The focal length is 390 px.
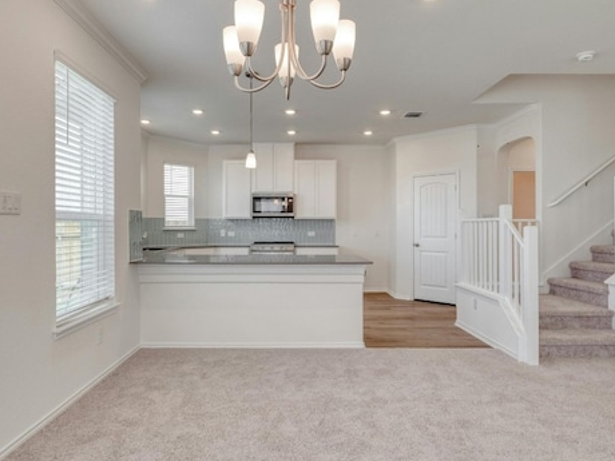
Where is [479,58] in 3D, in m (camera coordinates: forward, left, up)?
(3.48, -1.48, 1.50)

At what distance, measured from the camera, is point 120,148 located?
3166 mm

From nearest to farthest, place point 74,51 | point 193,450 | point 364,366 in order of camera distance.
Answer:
point 193,450 < point 74,51 < point 364,366

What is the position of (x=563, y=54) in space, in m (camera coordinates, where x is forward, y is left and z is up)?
(3.44, -2.15, 1.49)

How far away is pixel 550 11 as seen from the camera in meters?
2.74

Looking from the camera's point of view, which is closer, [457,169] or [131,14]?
[131,14]

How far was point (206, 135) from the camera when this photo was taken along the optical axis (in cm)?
608

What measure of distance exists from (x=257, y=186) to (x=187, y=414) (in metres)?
4.55

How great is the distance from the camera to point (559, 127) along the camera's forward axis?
192 inches

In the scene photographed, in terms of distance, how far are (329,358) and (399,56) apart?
107 inches

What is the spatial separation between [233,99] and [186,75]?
80cm

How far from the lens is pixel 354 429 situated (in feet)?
7.35

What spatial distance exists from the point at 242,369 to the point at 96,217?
65.9 inches

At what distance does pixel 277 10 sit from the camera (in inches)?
103

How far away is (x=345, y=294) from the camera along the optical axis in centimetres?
379

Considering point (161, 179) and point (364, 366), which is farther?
point (161, 179)

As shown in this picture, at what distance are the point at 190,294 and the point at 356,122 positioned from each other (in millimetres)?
3334

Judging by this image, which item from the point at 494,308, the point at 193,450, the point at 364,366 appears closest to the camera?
the point at 193,450

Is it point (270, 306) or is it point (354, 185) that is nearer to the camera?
point (270, 306)

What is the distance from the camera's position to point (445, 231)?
6.13m

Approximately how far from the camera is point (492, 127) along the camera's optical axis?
593cm

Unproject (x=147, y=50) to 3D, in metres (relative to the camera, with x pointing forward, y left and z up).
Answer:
(3.10, 1.32, 1.48)

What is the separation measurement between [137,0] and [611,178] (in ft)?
17.7
